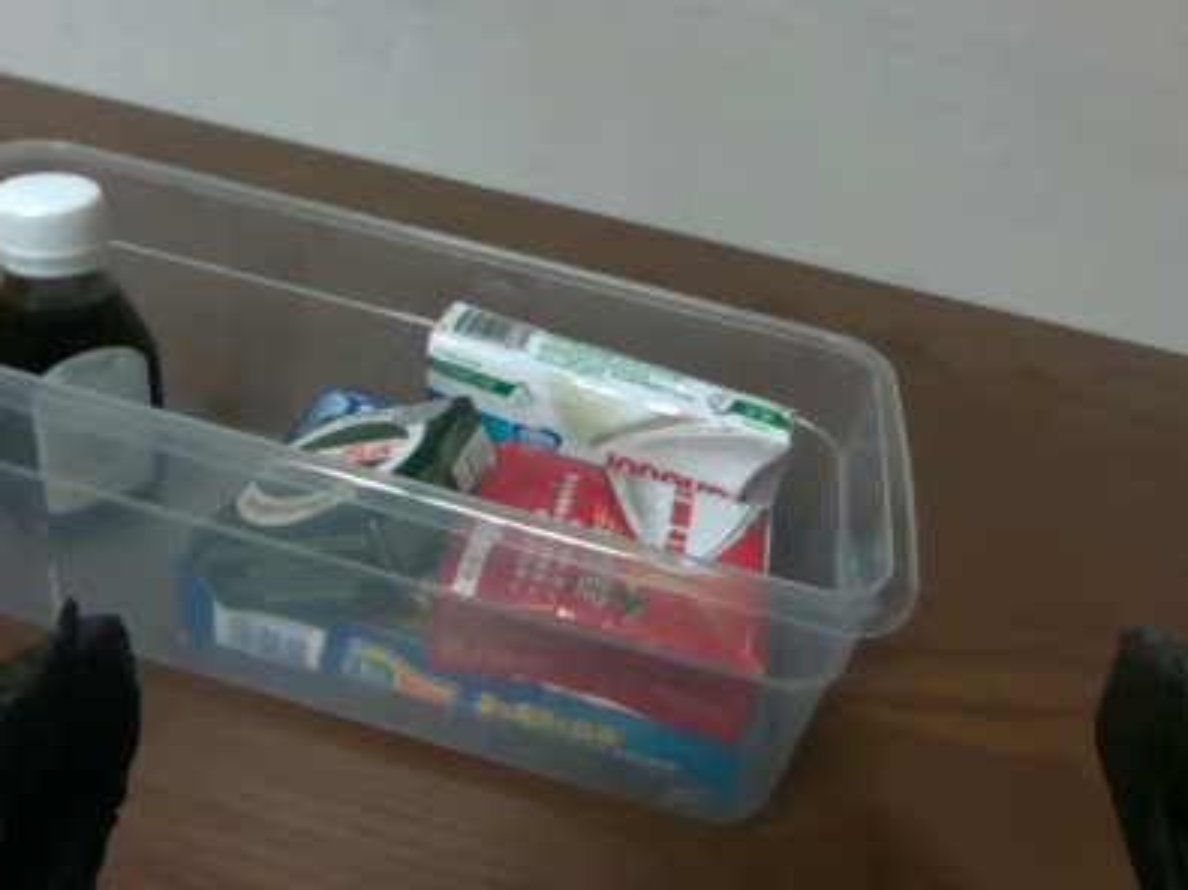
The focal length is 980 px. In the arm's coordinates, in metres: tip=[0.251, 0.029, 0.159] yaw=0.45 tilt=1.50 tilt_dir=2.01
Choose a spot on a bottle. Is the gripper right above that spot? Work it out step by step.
Bottle: pixel (67, 335)
Where the gripper would land: below the image
Error right in the image ≈ -0.153 m
Error up in the image ≈ 0.184 m
Image right, in the arm's axes = (cos(yaw), sin(yaw)) = (cos(0.45), sin(0.45)) = (0.900, 0.435)
Image up, in the arm's axes = (-sin(yaw), cos(yaw)) = (-0.435, 0.900)
Move = error right × image right + error up × image up = -0.153 × (0.900, 0.435) + 0.184 × (-0.435, 0.900) = (-0.218, 0.099) m
Goal = tip + move = (0.251, 0.029) + (-0.218, 0.099) = (0.033, 0.128) m
Distance to move = √((-0.218)² + 0.099²) = 0.239 m
Lined up (within 0.02 m)? 0.239 ≥ 0.02, so no
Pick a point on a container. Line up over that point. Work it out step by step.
Container: pixel (296, 290)
Where the gripper would land: below the image
Error right in the image ≈ -0.107 m
Error up in the image ≈ 0.250 m
Image right, in the arm's axes = (cos(yaw), sin(yaw)) = (cos(0.45), sin(0.45)) = (0.900, 0.435)
Image up, in the arm's axes = (-sin(yaw), cos(yaw)) = (-0.435, 0.900)
Move = error right × image right + error up × image up = -0.107 × (0.900, 0.435) + 0.250 × (-0.435, 0.900) = (-0.205, 0.178) m
Goal = tip + move = (0.251, 0.029) + (-0.205, 0.178) = (0.046, 0.207) m
Distance to move = √((-0.205)² + 0.178²) = 0.271 m
Already lined up (within 0.02 m)? 0.271 ≥ 0.02, so no
